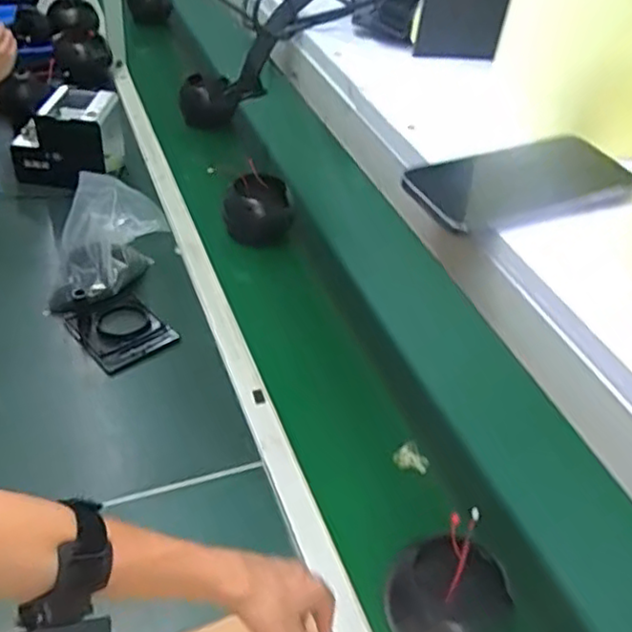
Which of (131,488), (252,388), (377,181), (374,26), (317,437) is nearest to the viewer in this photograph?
(377,181)

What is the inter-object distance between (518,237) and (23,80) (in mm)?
1235

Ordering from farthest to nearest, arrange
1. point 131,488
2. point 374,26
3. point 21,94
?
point 21,94 > point 131,488 > point 374,26

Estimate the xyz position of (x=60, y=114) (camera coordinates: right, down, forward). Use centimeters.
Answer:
(-47.3, -37.4, 124.2)

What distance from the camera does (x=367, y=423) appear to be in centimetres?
115.0

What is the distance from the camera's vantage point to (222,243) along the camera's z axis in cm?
124.4

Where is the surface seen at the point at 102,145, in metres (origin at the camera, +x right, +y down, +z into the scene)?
(-0.392, -0.313, 1.233)

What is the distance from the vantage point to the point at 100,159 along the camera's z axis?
1.246 metres

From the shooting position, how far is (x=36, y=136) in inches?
48.25

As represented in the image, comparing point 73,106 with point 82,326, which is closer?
point 82,326

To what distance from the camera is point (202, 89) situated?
1.529 meters

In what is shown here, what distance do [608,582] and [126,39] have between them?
1630mm

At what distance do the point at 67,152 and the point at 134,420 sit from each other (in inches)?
23.60

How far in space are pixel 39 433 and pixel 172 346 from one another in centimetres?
21.5

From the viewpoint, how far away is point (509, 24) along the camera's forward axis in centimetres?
50.8

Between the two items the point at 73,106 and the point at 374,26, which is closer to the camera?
the point at 374,26

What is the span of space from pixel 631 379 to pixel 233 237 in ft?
3.058

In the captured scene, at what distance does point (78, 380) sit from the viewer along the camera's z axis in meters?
0.939

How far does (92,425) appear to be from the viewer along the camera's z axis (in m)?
0.872

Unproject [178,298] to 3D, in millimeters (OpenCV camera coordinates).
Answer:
(-219, -28, 1065)

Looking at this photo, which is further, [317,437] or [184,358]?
[317,437]

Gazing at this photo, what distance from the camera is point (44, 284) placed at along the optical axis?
1072mm

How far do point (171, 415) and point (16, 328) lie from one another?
35.3 cm
